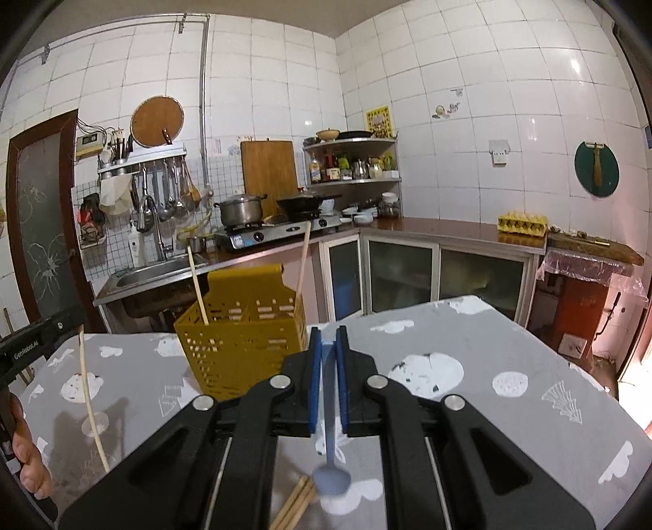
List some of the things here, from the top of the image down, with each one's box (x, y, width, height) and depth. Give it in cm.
1. round wooden cutting board: [131, 96, 53, 52]; 109.0 cm
2. rectangular wooden cutting board: [241, 141, 57, 77]; 169.7 cm
3. metal ladle: [176, 159, 22, 53]; 132.7 cm
4. metal ladle: [166, 160, 22, 59]; 132.1 cm
5. metal ladle: [158, 166, 18, 56]; 123.4 cm
6. black wok: [277, 192, 64, 25]; 148.6 cm
7. stainless steel pot: [216, 194, 51, 33]; 126.8 cm
8. yellow egg tray: [497, 211, 51, 27]; 107.1 cm
9. gas stove: [216, 216, 126, 34]; 119.9 cm
10. stainless steel pot: [188, 236, 19, 18]; 135.2 cm
11. metal sink: [115, 255, 92, 33]; 105.2 cm
12. yellow plastic basket: [174, 264, 134, 136]; 25.0 cm

